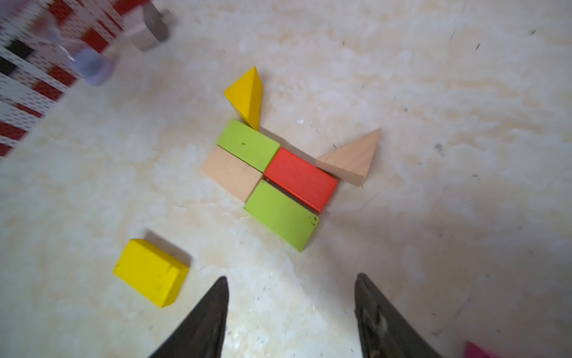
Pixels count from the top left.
Question: Need to align with the wood wedge at (349, 161): what's my horizontal and vertical correction? Answer in a sentence.
Answer: To face the wood wedge at (349, 161) head-on, the hand should translate 0.047 meters right and 0.028 meters up.

Question: Need to align with the red-orange brick at (300, 177): what's my horizontal and vertical correction? Answer in a sentence.
Answer: To face the red-orange brick at (300, 177) head-on, the hand should translate 0.010 meters right and 0.009 meters up.

Question: Need to align with the wood brick at (230, 171): what's my horizontal and vertical correction? Answer in a sentence.
Answer: To face the wood brick at (230, 171) head-on, the hand should translate 0.054 meters left and 0.008 meters up.

Question: Need to align with the lime brick at (247, 144): what's my horizontal and vertical correction? Answer in a sentence.
Answer: To face the lime brick at (247, 144) head-on, the hand should translate 0.040 meters left and 0.027 meters up.

Question: Need to align with the yellow wedge at (246, 96): what's my horizontal and vertical correction? Answer in a sentence.
Answer: To face the yellow wedge at (246, 96) head-on, the hand should translate 0.041 meters left and 0.066 meters up.

Question: If the hand keeps moving straight where it points, how far until the fingertips are level with the yellow wedge at (246, 96)? Answer in a sentence.
Answer: The remaining forward travel before the fingers are even with the yellow wedge at (246, 96) is 0.139 meters.

Question: Project the fingertip-to-lime brick at (247, 144) vector onto the approach axis: how long is it? Answer in a sentence.
Answer: Counting only the direction the gripper points, the lime brick at (247, 144) is ahead of the jaw tips by 0.121 meters.

